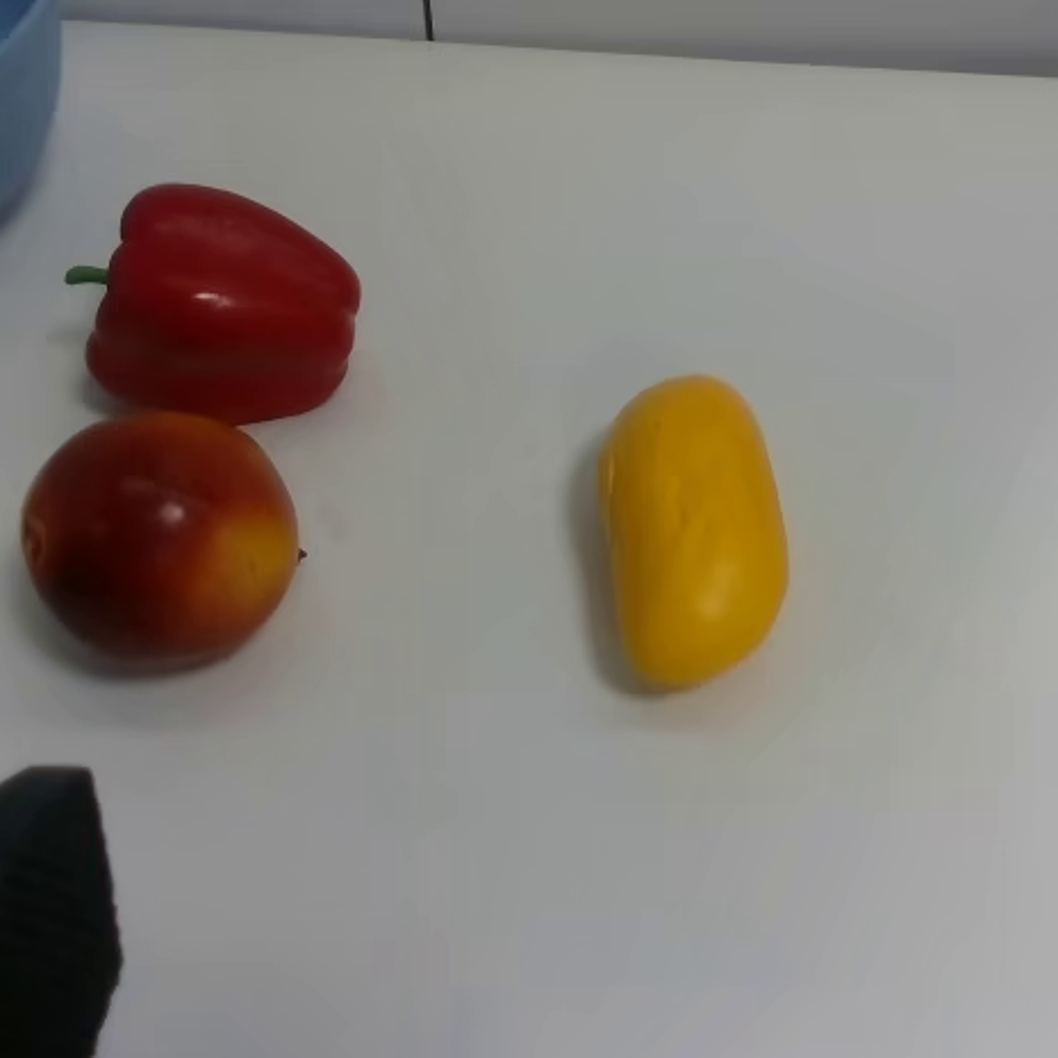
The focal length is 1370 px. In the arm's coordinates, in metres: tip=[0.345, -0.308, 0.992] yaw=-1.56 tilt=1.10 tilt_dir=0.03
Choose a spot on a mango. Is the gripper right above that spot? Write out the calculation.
Mango: at (692, 529)
Where the gripper would land: below the image
Offset right in the image ~ -0.002 m
Offset up in the image ~ 0.223 m
Image right, in the arm's axes = (cos(yaw), sin(yaw)) = (cos(-1.56), sin(-1.56)) = (0.011, -1.000)
Image up, in the arm's axes = (-sin(yaw), cos(yaw)) = (1.000, 0.011)
Move = offset right * image right + offset up * image up = -0.002 * (0.011, -1.000) + 0.223 * (1.000, 0.011) = (0.223, 0.004) m
Goal = tip + move = (0.345, -0.308) + (0.223, 0.004) = (0.568, -0.304) m
Length of the move = sqrt(0.223**2 + 0.004**2) = 0.223 m
Lined up (within 0.02 m)? 0.223 >= 0.02, so no
